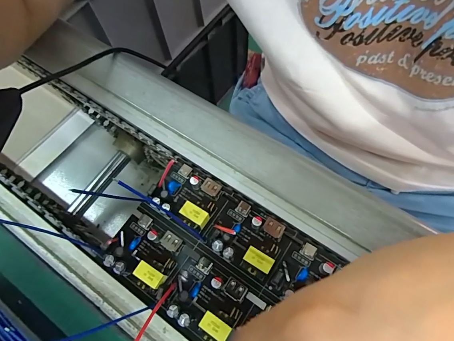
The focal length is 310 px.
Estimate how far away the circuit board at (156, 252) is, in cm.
20.4
